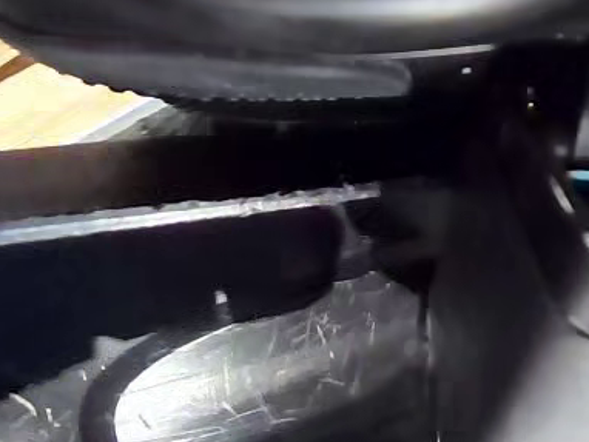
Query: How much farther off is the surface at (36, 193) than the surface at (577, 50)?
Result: 0.02 m, approximately.
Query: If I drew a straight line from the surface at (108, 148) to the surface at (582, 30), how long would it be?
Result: Estimated: 0.06 m.
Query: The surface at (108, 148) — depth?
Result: About 0.07 m from the camera.
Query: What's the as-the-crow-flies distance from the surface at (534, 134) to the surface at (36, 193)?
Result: I get 0.06 m.
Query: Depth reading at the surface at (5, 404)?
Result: Looks like 0.08 m.
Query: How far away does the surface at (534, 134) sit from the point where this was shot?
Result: Somewhere near 0.05 m.
